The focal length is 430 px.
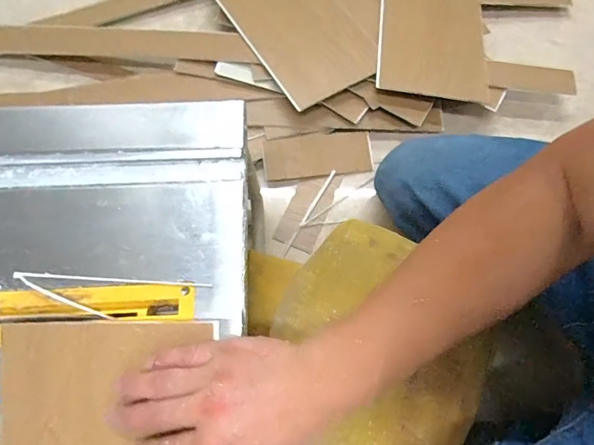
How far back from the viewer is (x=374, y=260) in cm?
45.1

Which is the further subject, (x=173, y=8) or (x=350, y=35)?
(x=173, y=8)

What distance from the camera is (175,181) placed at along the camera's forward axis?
438 millimetres

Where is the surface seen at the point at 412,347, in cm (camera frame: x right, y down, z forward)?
(8.5, 9.2, 31.4)

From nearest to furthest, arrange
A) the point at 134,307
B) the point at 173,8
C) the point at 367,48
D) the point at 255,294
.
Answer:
the point at 134,307, the point at 255,294, the point at 367,48, the point at 173,8

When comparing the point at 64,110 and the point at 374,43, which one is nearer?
the point at 64,110

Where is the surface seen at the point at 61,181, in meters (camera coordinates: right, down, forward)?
(-0.231, -0.040, 0.441)

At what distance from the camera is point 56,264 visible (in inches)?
16.15

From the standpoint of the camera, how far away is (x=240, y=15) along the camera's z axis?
0.751m

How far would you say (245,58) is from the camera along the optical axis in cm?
73.8

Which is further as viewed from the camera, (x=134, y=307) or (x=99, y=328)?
(x=134, y=307)

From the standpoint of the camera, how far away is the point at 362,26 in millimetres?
762

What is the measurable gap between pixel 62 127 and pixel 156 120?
96mm

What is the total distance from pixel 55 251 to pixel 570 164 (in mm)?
435

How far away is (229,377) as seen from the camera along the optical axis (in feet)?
1.030

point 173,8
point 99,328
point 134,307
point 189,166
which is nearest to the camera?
point 99,328

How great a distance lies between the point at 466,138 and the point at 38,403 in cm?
55.7

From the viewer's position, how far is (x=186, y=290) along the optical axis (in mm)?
402

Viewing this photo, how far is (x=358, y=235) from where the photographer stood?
47.0 centimetres

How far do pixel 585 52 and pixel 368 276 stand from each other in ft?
2.428

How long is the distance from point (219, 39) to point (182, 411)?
2.091ft

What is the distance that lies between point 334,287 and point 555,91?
59.7 centimetres

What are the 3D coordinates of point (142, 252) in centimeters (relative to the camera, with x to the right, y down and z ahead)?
(-14.3, 2.8, 41.4)
